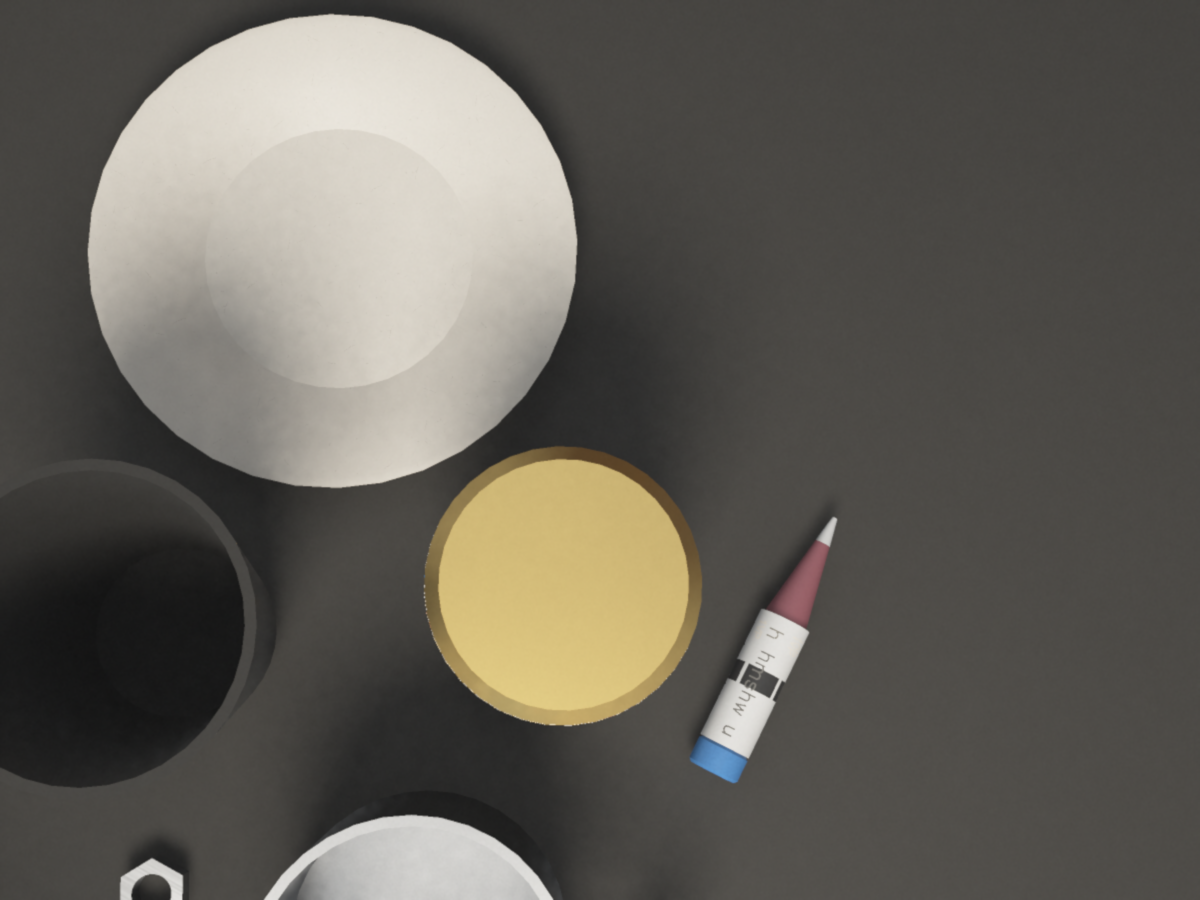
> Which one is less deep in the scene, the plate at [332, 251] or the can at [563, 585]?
The can, by the look of it.
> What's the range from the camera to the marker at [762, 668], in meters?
Roughly 0.496 metres from the viewpoint.
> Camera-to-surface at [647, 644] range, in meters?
About 0.403 metres.
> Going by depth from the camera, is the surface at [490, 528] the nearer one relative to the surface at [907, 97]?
Yes
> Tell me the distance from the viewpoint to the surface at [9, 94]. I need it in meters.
Looks like 0.527 metres.
